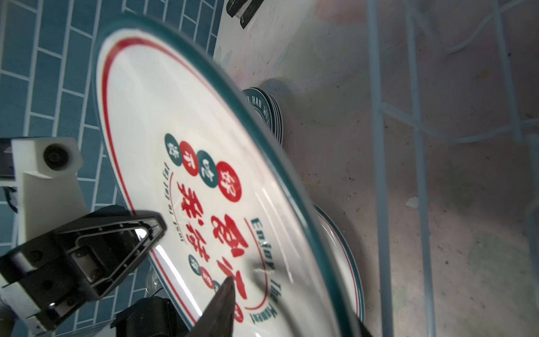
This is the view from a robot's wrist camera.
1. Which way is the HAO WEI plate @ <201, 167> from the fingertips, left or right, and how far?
left: 33 millimetres
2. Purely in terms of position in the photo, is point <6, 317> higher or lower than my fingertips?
lower
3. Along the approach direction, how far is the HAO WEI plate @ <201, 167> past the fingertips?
20 millimetres
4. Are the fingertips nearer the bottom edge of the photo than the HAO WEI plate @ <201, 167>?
yes
